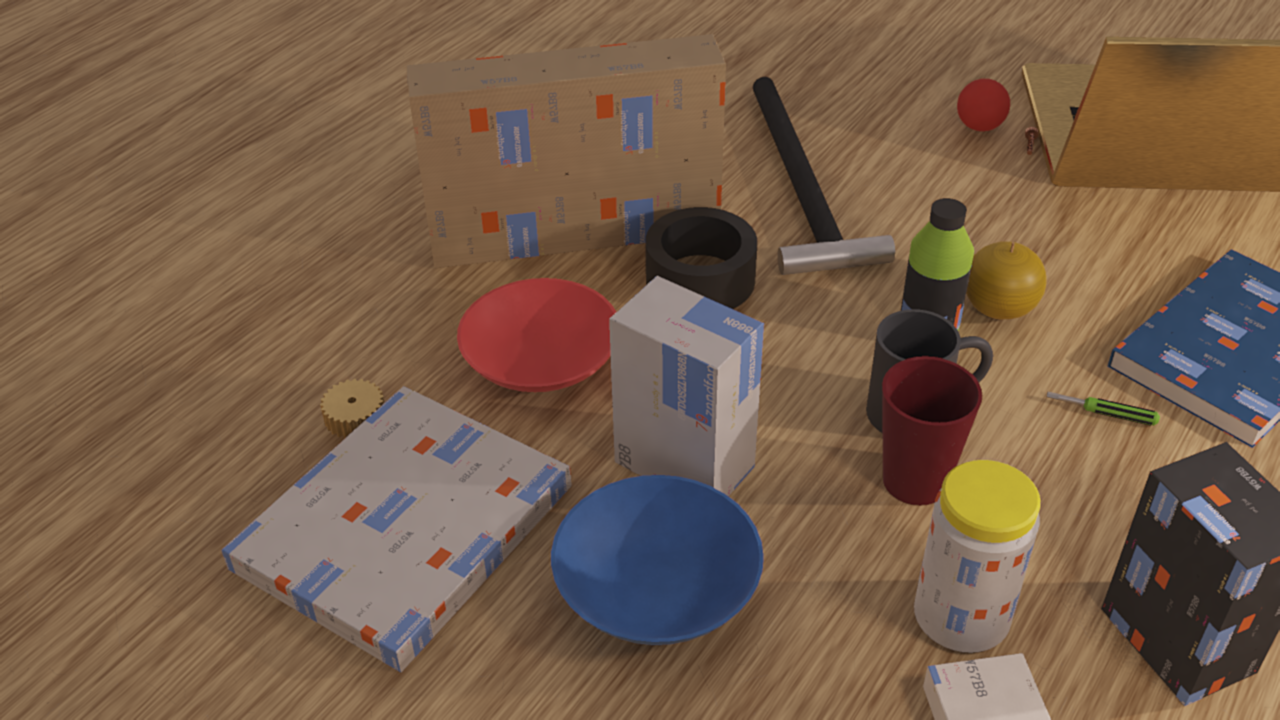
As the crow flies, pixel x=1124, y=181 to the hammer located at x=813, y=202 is thirty-three centimetres.
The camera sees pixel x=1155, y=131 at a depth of one hundred thirty-three centimetres.
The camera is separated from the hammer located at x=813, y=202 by one hundred thirty-six centimetres.
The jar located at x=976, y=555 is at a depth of ninety-two centimetres.
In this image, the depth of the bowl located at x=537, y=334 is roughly one hundred twenty-six centimetres.
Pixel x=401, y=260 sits one hundred thirty-four centimetres from the camera.
